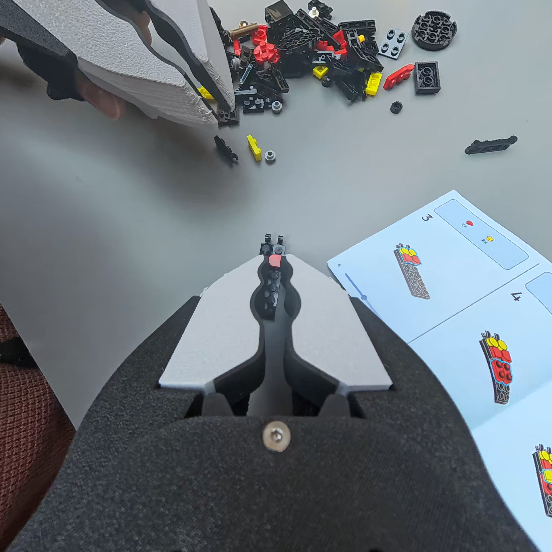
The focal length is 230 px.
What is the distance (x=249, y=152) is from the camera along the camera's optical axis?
171mm

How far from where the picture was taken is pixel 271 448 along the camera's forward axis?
49 mm

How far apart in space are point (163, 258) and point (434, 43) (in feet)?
0.839

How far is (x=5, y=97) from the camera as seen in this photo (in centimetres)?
18.7

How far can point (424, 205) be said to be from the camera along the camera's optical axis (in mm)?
158

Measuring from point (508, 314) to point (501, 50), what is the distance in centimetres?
20.5

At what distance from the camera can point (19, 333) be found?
0.503ft

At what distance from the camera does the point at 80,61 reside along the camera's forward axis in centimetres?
9.2

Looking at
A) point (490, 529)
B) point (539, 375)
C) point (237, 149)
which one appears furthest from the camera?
point (237, 149)

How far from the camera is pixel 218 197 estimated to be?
6.51 inches

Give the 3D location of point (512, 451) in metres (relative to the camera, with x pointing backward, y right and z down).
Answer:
(-0.129, 0.131, 0.098)

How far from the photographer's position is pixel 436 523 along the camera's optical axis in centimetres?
3.9

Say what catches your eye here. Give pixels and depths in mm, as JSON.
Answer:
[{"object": "long black connector", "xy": [490, 145], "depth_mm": 156}, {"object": "grey table", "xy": [119, 224], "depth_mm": 164}, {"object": "black plate", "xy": [272, 294], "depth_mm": 145}, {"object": "open instruction booklet", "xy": [448, 283], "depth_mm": 135}, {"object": "small red tile", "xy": [274, 260], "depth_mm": 144}, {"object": "small grey stud", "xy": [270, 155], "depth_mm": 169}]

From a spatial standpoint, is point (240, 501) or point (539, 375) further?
point (539, 375)

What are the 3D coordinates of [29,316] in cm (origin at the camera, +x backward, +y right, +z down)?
(-15.5, -16.5, 2.7)

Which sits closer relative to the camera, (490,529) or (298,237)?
(490,529)

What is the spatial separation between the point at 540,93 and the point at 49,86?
314 millimetres

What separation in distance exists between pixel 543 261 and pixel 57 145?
1.098ft
